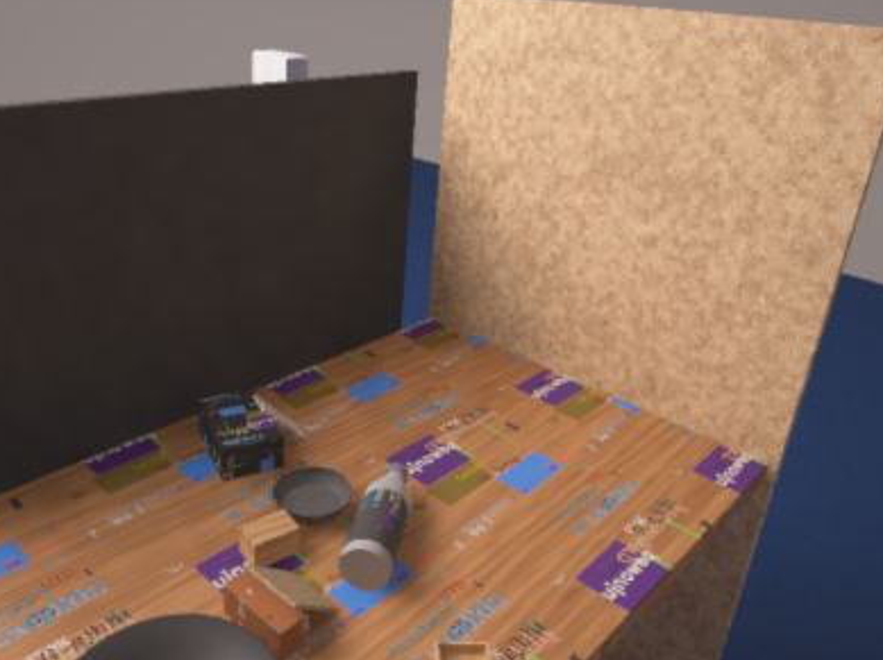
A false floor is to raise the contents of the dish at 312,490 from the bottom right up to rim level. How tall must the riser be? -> 2 cm
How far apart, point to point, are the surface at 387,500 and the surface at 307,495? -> 13 cm
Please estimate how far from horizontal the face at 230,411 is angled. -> 0 deg
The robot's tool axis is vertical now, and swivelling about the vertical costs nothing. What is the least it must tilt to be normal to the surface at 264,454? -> 89 deg
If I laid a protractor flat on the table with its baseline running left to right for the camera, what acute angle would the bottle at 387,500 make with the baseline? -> 81 deg
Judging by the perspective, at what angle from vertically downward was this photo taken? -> 64 deg
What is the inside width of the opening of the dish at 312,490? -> 9 cm
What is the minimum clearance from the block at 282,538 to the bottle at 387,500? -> 6 cm
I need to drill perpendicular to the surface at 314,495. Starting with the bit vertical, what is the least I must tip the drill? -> 2 deg
